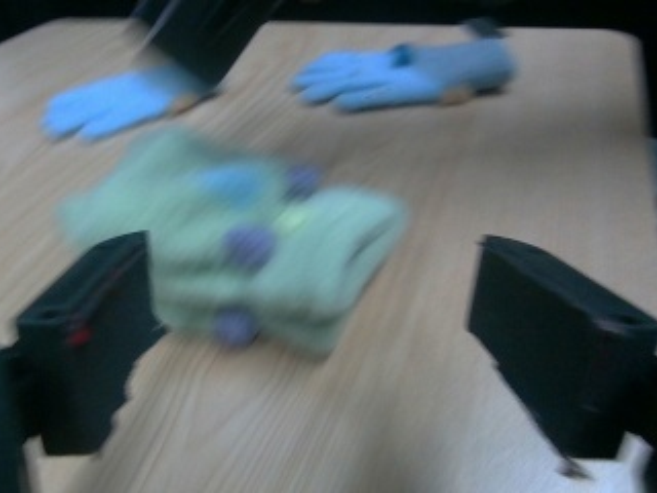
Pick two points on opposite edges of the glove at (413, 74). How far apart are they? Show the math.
Physical size ≈ 13.8 cm
Endpoints: (292, 85), (513, 66)
Size in pixels = √((513 − 292)² + (85 − 66)²) = 222 px
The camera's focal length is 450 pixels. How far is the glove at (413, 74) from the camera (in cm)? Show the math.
Depth = focal length × physical size / size in pixels = 450 × 13.8 / 222 = 28.0 cm
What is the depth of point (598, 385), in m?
0.064
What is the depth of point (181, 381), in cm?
15.2
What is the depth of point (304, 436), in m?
0.133
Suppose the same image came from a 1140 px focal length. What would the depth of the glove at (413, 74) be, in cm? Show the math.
Depth = focal length × physical size / size in pixels = 1140 × 13.8 / 222 = 70.9 cm
